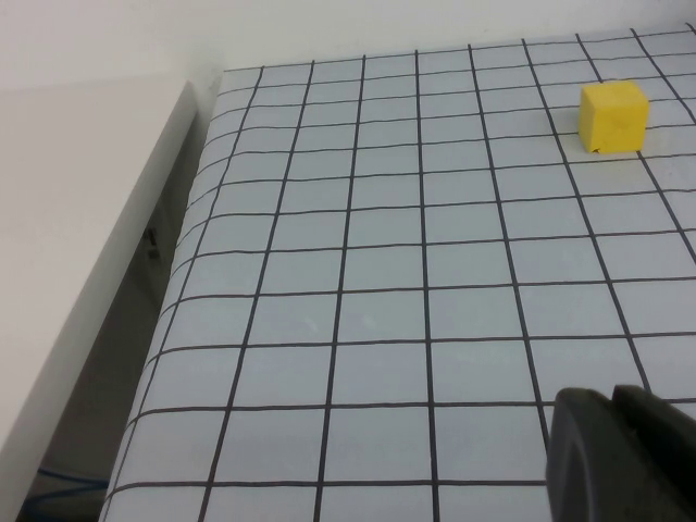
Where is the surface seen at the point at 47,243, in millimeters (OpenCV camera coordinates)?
(-198, -16, 435)

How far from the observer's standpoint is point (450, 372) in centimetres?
31.4

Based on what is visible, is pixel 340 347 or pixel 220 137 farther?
pixel 220 137

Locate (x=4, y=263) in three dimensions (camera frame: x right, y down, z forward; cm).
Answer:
(-21.8, -0.2, 42.1)

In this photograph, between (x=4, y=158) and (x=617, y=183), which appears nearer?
(x=617, y=183)

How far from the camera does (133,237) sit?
18.50 inches

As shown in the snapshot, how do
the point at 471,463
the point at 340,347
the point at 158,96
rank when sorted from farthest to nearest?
1. the point at 158,96
2. the point at 340,347
3. the point at 471,463

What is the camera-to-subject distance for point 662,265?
35.5 cm

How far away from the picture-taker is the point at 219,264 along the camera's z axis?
1.305ft

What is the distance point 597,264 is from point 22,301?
12.91 inches

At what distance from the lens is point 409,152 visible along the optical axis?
0.48 m

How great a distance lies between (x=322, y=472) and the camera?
0.28 m

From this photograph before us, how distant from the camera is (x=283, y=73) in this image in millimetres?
610

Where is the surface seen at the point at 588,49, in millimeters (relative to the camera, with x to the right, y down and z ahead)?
(205, -189, 577)

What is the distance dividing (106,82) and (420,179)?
359 millimetres

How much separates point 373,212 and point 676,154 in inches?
7.98

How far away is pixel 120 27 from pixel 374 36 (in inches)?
9.13

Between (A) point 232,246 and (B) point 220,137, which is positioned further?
(B) point 220,137

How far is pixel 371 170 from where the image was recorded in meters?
0.46

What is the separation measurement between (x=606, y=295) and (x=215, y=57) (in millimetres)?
436

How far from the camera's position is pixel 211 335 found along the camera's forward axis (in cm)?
35.1

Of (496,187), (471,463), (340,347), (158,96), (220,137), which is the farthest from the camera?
(158,96)

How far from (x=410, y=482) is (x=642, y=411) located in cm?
18.3
